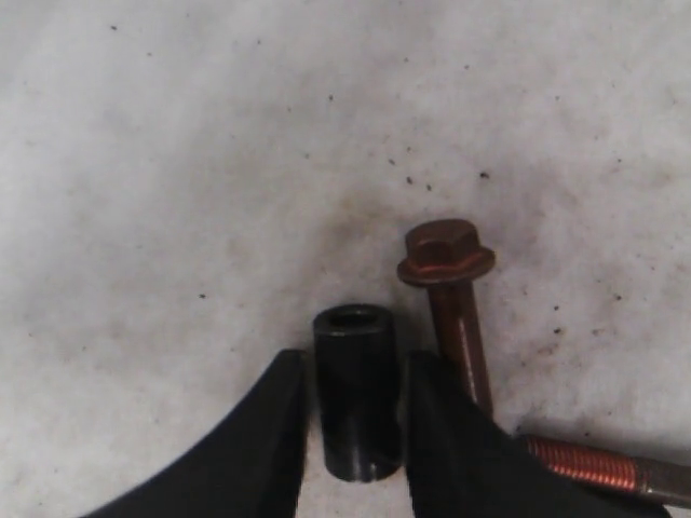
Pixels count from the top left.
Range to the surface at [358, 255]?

Its depth is about 0.120 m.

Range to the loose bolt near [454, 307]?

Its depth is about 0.111 m.

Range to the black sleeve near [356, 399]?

Its depth is about 0.109 m.

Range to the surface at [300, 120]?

Its depth is about 0.113 m.

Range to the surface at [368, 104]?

Its depth is about 0.113 m.

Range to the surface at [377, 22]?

Its depth is about 0.110 m.

